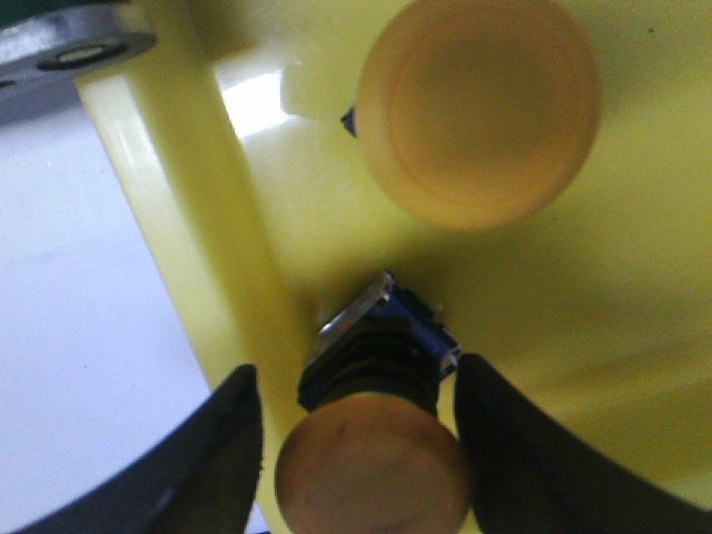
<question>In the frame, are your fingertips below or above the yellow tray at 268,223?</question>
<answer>Below</answer>
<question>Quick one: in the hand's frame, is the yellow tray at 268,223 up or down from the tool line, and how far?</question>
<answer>0.8 inches up</answer>
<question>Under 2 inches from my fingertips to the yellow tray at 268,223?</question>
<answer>Nope</answer>
